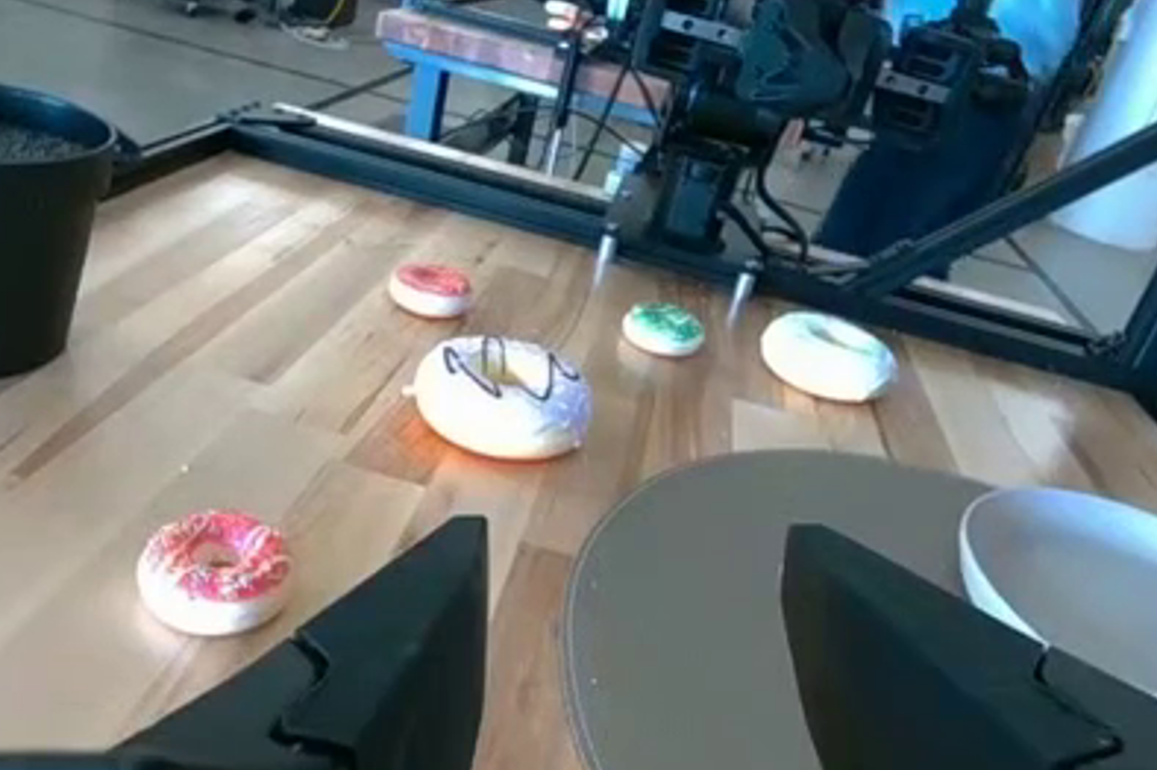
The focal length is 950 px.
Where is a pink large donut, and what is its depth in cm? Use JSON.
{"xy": [224, 583], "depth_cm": 29.6}
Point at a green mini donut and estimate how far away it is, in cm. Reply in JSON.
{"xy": [668, 327], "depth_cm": 59.2}
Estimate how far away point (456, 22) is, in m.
1.767
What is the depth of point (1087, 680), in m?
0.070
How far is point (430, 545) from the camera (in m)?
0.097
